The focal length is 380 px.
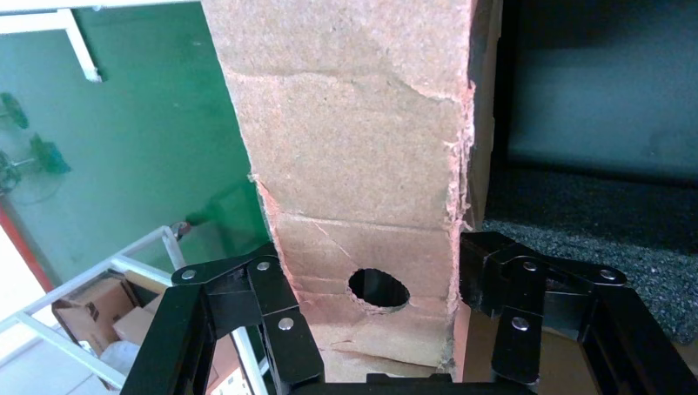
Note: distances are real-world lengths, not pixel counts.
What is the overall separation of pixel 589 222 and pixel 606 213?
1.9cm

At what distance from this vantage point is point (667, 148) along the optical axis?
0.288 m

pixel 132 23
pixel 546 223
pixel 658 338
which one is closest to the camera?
pixel 658 338

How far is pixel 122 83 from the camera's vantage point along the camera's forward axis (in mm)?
1556

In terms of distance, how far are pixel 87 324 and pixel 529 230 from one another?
1633mm

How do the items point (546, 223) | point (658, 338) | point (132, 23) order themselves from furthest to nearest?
1. point (132, 23)
2. point (546, 223)
3. point (658, 338)

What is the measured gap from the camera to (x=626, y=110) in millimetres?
291

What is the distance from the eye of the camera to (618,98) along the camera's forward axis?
11.42 inches

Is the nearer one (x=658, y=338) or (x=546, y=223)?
(x=658, y=338)

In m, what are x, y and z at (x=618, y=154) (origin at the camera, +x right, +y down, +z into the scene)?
(0.222, -0.035, 0.305)

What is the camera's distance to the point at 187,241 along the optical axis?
73.53 inches

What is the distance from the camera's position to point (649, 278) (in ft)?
0.790

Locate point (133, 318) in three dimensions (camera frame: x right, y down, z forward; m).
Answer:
(-0.722, 0.408, 1.269)

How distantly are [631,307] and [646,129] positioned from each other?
25.9cm

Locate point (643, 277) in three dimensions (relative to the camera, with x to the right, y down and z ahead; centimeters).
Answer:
(19.4, 5.3, 24.2)

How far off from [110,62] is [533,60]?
5.571 ft

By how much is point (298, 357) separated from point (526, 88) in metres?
0.318

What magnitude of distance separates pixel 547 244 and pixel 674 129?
0.451 feet

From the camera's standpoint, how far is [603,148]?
0.309 meters

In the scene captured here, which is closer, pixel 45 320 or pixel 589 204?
pixel 589 204

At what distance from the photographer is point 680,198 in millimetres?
272

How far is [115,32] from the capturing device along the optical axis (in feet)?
4.675

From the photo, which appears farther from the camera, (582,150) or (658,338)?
(582,150)
